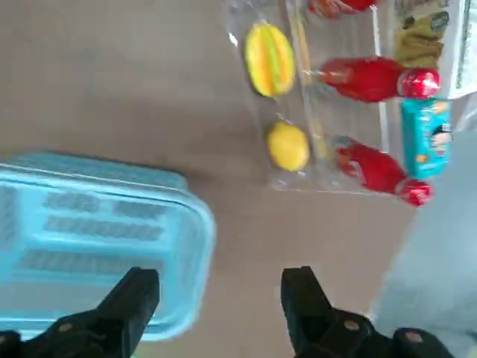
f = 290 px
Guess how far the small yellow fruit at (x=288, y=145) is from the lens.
It's about 47.5 cm away.
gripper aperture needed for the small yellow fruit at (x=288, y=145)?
7.9 cm wide.
